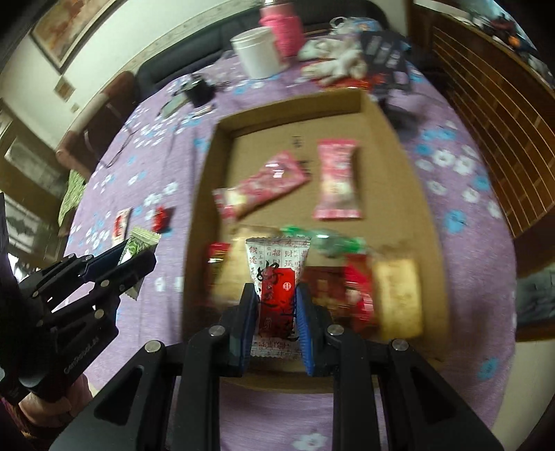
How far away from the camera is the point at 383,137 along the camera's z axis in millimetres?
193

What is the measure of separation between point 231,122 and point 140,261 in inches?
8.73

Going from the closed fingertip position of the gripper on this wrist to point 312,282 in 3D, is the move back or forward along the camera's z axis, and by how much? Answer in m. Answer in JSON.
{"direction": "forward", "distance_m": 0.026}

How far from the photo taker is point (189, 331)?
165 millimetres

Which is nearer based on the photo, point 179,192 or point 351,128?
point 351,128

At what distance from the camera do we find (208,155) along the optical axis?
24.0 cm

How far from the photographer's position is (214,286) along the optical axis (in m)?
0.18

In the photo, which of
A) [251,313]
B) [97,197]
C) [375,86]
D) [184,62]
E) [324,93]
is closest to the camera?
[251,313]

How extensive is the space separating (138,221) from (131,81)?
71.98 inches

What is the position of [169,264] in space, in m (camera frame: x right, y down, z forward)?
(-0.131, 0.039, 0.238)

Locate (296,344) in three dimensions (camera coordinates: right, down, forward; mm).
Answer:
(12, 63, 108)

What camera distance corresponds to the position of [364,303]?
0.14 metres

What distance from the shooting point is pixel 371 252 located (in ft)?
0.54

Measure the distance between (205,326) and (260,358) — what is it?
6.2 centimetres

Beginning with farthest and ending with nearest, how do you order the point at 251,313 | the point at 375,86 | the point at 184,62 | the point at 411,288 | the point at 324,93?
1. the point at 184,62
2. the point at 324,93
3. the point at 375,86
4. the point at 411,288
5. the point at 251,313

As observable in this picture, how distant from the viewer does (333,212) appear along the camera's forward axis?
0.18 metres

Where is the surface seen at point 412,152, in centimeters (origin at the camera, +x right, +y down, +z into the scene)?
(15.6, -9.1, 19.4)

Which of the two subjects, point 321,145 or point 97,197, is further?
point 97,197

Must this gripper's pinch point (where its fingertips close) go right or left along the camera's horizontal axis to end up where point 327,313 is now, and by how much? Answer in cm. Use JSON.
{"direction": "right", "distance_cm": 2.2}

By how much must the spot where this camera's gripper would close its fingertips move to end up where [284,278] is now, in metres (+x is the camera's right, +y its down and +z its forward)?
(0.004, -0.011, -0.013)

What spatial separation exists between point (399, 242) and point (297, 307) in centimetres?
11.8

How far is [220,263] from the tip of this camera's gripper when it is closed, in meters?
0.08

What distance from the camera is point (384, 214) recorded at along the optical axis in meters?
0.18

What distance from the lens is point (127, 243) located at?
144mm

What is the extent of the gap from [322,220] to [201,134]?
266mm

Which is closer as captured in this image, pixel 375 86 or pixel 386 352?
pixel 386 352

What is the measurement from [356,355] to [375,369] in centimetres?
1.4
